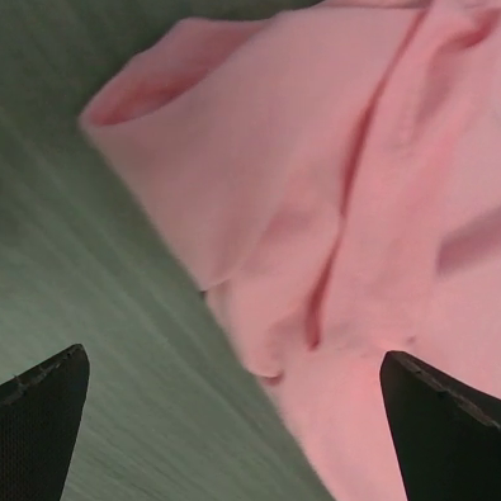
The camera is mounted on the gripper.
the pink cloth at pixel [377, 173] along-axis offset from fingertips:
117 mm
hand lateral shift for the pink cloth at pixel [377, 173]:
right by 65 mm
